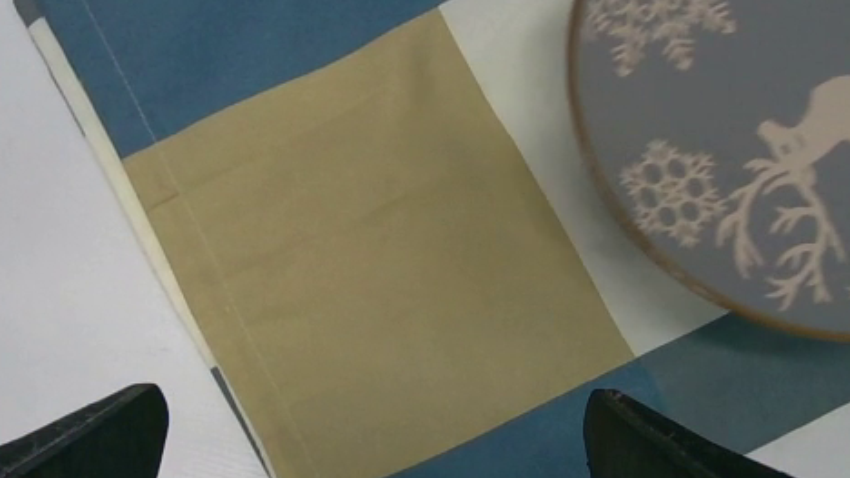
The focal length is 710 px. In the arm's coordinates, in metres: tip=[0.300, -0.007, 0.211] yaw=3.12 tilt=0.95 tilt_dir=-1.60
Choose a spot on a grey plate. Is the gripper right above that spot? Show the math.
Grey plate: pixel (781, 28)
Spot straight below the gripper: (385, 384)
Offset right in the image ≈ 0.160 m
Offset up in the image ≈ 0.143 m
Image right, in the arm's axes = (cos(yaw), sin(yaw)) = (cos(3.12), sin(3.12)) = (-1.000, 0.022)
Image up, in the arm's axes = (-sin(yaw), cos(yaw)) = (-0.022, -1.000)
Move = offset right × image right + offset up × image up = 0.160 × (-1.000, 0.022) + 0.143 × (-0.022, -1.000) = (-0.163, -0.139) m
Goal = tip + move = (0.300, -0.007) + (-0.163, -0.139) = (0.137, -0.146) m
Length of the move = √((-0.163)² + (-0.139)²) = 0.214 m
Lined up (within 0.02 m)? 0.214 ≥ 0.02, so no
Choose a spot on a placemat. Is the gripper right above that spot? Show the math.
Placemat: pixel (309, 68)
Spot straight below the gripper: (385, 384)
Offset right in the image ≈ -0.037 m
Offset up in the image ≈ 0.154 m
Image right, in the arm's axes = (cos(yaw), sin(yaw)) = (cos(3.12), sin(3.12)) = (-1.000, 0.022)
Image up, in the arm's axes = (-sin(yaw), cos(yaw)) = (-0.022, -1.000)
Move = offset right × image right + offset up × image up = -0.037 × (-1.000, 0.022) + 0.154 × (-0.022, -1.000) = (0.034, -0.155) m
Goal = tip + move = (0.300, -0.007) + (0.034, -0.155) = (0.334, -0.162) m
Length of the move = √(0.034² + (-0.155)²) = 0.159 m
Lined up (within 0.02 m)? 0.159 ≥ 0.02, so no
